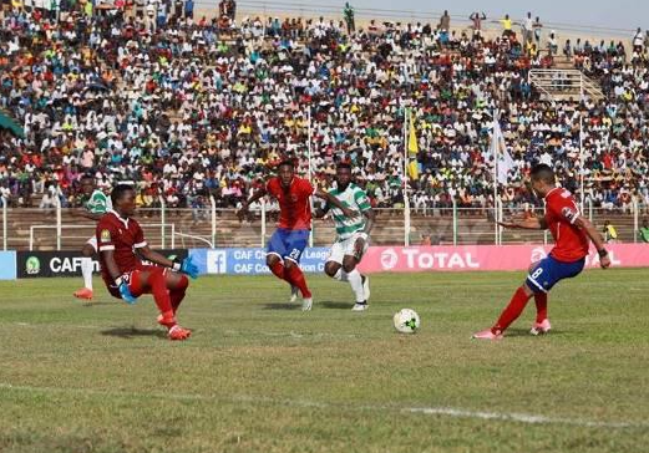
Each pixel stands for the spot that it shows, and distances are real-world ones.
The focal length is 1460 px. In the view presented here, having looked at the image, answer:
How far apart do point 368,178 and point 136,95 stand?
968 centimetres

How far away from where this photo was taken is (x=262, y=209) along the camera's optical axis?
156 feet

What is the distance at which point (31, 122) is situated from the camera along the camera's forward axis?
52415 millimetres

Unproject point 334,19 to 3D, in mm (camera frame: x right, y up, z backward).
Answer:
(468, 9738, -68687)

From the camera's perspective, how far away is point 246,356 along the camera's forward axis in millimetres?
14318

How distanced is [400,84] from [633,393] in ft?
177

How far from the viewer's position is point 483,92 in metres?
65.4

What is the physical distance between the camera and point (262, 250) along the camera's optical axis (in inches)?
1856

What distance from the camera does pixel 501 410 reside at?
32.6ft

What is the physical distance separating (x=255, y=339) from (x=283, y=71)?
152 ft

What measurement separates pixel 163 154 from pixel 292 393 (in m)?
42.9

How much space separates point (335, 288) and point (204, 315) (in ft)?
37.6

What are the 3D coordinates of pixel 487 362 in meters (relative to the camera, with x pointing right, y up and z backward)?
(1.47, -1.23, -13.13)

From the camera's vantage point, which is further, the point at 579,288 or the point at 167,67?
the point at 167,67

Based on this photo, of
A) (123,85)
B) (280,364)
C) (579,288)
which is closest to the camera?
(280,364)

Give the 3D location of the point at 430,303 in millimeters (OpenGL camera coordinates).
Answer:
(1847, -1337, -25479)

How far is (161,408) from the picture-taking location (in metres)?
10.5

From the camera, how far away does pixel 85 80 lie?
5604cm

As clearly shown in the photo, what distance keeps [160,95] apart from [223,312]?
35.6 meters

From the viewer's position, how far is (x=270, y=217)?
4805 centimetres

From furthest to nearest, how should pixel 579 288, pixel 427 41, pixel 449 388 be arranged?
pixel 427 41
pixel 579 288
pixel 449 388

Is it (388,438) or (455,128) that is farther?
(455,128)

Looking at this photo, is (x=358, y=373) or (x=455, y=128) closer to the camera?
(x=358, y=373)
